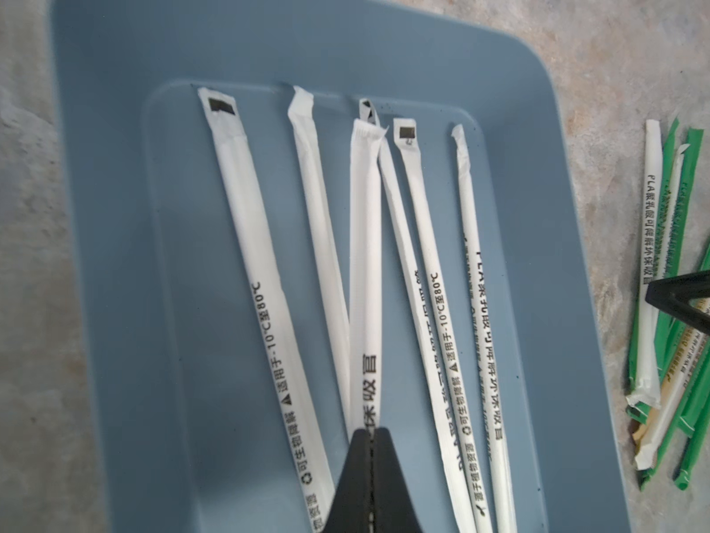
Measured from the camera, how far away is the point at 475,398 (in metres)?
0.15

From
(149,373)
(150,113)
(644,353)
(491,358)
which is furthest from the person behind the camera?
(644,353)

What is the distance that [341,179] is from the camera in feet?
0.44

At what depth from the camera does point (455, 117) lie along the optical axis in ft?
0.53

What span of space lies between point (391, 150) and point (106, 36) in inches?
4.02

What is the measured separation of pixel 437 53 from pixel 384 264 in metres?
0.09

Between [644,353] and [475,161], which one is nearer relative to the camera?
[475,161]

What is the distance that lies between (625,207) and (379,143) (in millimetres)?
204

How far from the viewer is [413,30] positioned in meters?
0.12

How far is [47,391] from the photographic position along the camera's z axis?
99 millimetres

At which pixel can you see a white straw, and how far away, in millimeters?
[365, 277], 123 millimeters

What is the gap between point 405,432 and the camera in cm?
13.0

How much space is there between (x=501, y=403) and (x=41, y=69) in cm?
22.8

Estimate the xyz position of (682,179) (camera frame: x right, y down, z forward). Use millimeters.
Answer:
(285, -71, 243)

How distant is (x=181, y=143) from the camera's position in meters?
0.12

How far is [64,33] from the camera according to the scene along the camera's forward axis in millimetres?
76

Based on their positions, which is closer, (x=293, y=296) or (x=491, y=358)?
(x=293, y=296)

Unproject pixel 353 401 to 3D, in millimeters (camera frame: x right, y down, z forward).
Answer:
(0, 49, 116)
